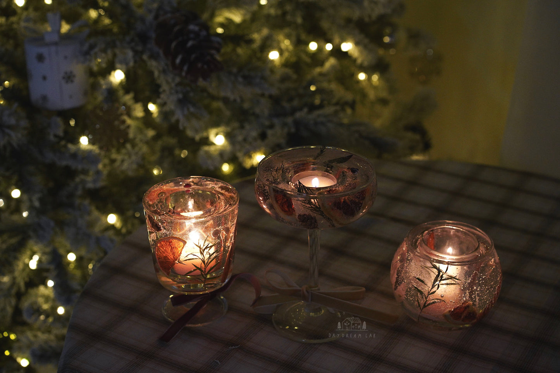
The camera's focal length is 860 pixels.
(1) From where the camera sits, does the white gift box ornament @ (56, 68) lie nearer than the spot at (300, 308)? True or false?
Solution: false
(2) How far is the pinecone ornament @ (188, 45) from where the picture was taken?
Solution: 99 centimeters
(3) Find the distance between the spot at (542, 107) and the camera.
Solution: 96 centimeters
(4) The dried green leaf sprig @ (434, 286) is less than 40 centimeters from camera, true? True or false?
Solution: false
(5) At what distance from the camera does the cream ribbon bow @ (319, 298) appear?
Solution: 73 centimeters
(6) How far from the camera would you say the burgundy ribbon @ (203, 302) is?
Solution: 72 centimeters
